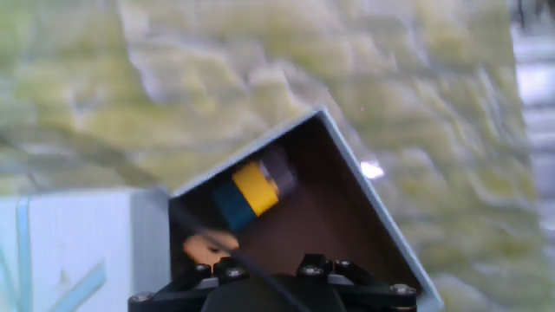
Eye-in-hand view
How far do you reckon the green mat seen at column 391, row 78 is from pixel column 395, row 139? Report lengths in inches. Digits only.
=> 2.0
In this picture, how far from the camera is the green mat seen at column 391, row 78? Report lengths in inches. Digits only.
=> 12.5
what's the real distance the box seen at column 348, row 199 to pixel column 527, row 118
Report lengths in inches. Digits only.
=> 6.6
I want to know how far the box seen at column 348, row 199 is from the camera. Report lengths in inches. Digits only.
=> 12.0
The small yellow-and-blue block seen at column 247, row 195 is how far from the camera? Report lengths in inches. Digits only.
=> 10.6
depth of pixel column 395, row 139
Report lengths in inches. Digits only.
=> 12.4
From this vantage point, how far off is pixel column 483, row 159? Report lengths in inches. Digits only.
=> 12.6
